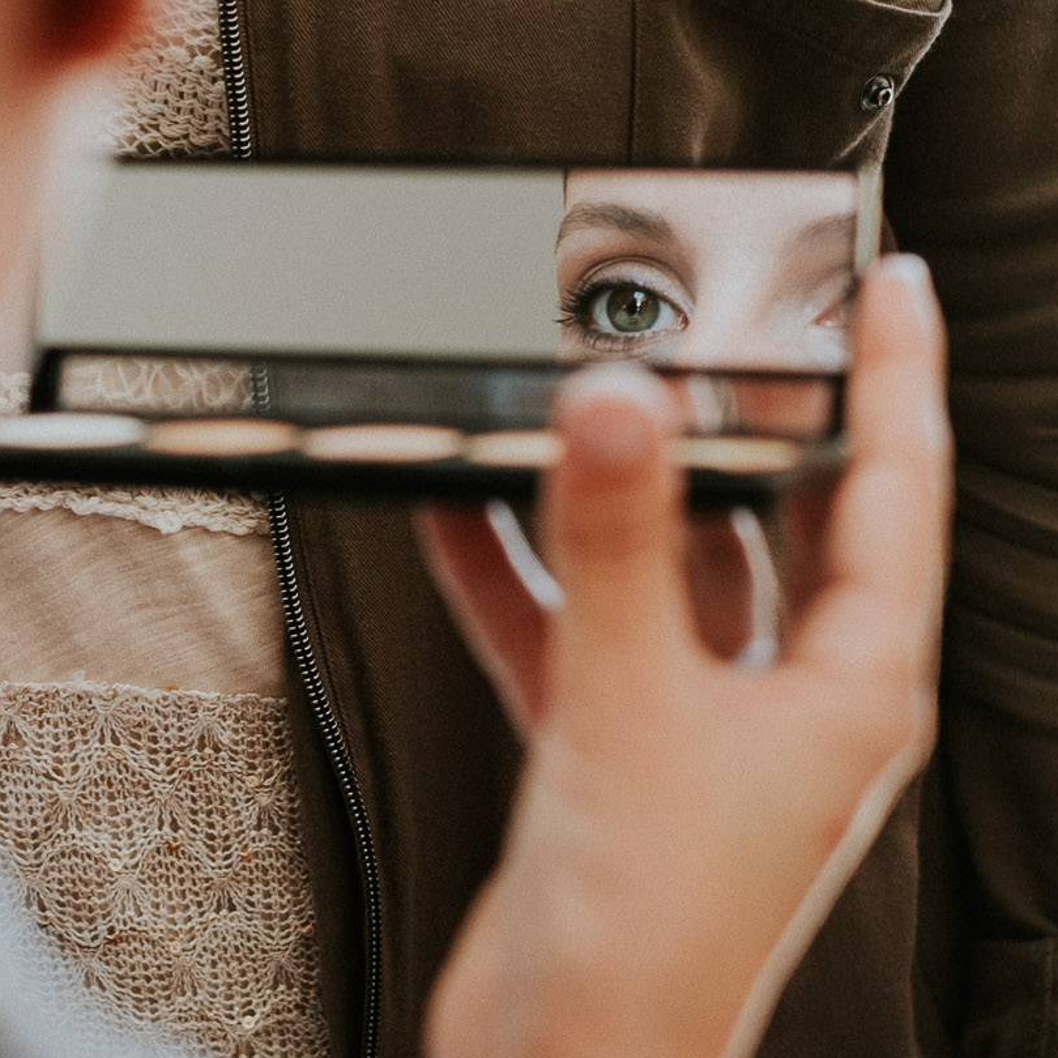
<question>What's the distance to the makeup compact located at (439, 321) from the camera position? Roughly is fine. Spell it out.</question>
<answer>Three hundred eighty-five millimetres.</answer>
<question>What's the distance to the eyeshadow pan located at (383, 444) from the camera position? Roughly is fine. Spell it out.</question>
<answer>Three hundred thirty-six millimetres.</answer>
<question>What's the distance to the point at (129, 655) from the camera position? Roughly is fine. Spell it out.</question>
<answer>Four hundred thirty millimetres.</answer>
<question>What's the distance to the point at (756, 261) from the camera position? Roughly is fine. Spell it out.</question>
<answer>Three hundred eighty millimetres.</answer>
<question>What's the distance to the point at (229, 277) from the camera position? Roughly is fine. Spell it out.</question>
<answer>Three hundred ninety-one millimetres.</answer>
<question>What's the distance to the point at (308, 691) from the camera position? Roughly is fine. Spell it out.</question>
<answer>Four hundred twenty-seven millimetres.</answer>
